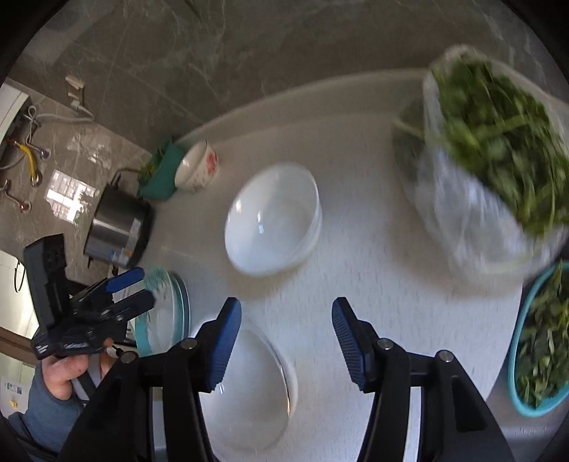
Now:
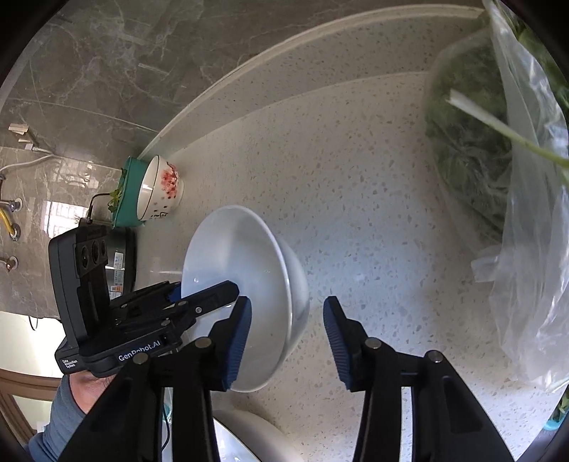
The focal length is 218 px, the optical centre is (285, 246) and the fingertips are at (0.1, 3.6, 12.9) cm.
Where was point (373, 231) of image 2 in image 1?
[358, 196]
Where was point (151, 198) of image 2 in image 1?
[196, 169]
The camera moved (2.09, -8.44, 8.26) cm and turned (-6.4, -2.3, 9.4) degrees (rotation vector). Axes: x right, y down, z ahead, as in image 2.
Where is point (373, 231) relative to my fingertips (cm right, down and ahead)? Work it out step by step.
Same point in image 1: (358, 196)
Lens distortion: too large to triangulate
Estimated depth ≈ 13.6 cm
Right of the camera ≈ 5.9 cm
Down from the camera ≈ -1.0 cm
From the fingertips = (right, down, depth) - fingertips = (5.9, -1.0, 13.6) - (0.1, 3.6, 12.9) = (5.8, -4.6, 0.7) cm
Is that point where the fingertips would close? no
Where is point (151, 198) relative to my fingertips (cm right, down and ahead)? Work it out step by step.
Same point in image 1: (196, 169)
Lens distortion: large, but it mostly cancels out here
With the camera's turn undone = (196, 169) rotated by (6.4, 2.3, -9.4) degrees = (189, 158)
Parallax in y = 158 - 198 = -40 px
Pixels from centre = 158 - 246 = -88 px
Depth = (focal length * move down - pixels from centre * move ahead) / parallax = (218 * (-8.44) - (-88) * 8.26) / (-40) = (-1839.92 - (-726.88)) / (-40) = -1113.04 / (-40) = 27.8 cm
Right of the camera ≈ -20.1 cm
Down from the camera ≈ -7.3 cm
From the fingertips = (right, down, depth) - fingertips = (-20.1, -7.3, 27.8) - (0.1, 3.6, 12.9) = (-20.2, -10.9, 14.9) cm
Is that point where the fingertips would close? no
